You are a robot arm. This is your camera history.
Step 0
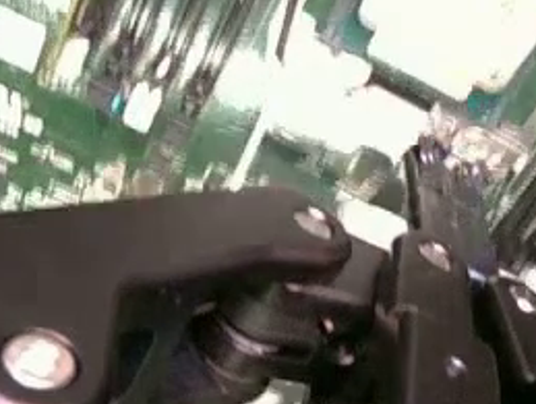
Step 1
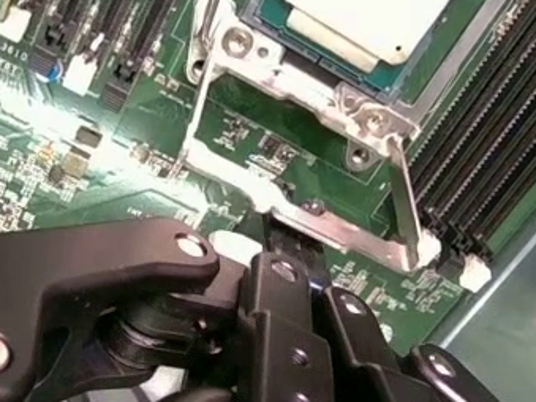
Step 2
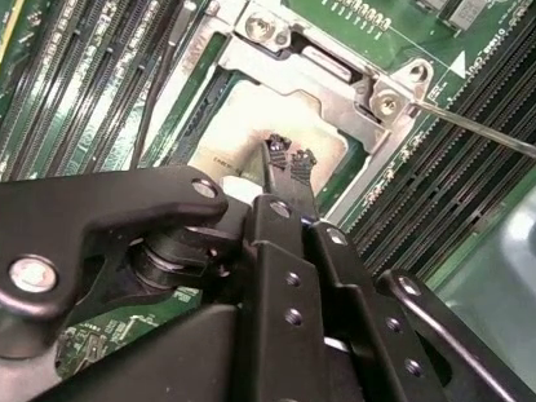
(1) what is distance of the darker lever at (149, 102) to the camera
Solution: The photo places the darker lever at (149, 102) at a depth of 15.7 cm.
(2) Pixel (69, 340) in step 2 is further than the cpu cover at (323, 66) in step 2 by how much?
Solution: The depth of pixel (69, 340) in step 2 exceeds that of the cpu cover at (323, 66) in step 2 by 4.9 cm.
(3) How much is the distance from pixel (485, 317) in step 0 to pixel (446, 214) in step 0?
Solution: The segment joining pixel (485, 317) in step 0 and pixel (446, 214) in step 0 has a length of 2.8 cm.
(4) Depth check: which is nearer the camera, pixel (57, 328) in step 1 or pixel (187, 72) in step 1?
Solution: From the camera's viewpoint, the closer of pixel (57, 328) in step 1 and pixel (187, 72) in step 1 is pixel (57, 328) in step 1.
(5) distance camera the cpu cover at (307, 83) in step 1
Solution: The estimated depth of the cpu cover at (307, 83) in step 1 from the camera is 18.6 cm.
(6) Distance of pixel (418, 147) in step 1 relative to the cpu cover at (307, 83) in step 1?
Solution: In the real scene, the cpu cover at (307, 83) in step 1 and pixel (418, 147) in step 1 are separated by 4.2 cm, point to point.
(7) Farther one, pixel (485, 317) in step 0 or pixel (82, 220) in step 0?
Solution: Of the two, pixel (485, 317) in step 0 and pixel (82, 220) in step 0, the farther is pixel (485, 317) in step 0.
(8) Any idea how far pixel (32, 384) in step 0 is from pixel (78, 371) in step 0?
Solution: The distance of pixel (32, 384) in step 0 from pixel (78, 371) in step 0 is about 0.5 cm.
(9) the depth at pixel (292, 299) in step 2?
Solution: The camera sees pixel (292, 299) in step 2 at a depth of 9.0 cm.
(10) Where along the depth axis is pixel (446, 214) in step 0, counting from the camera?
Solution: Pixel (446, 214) in step 0 is at a depth of 14.7 cm.
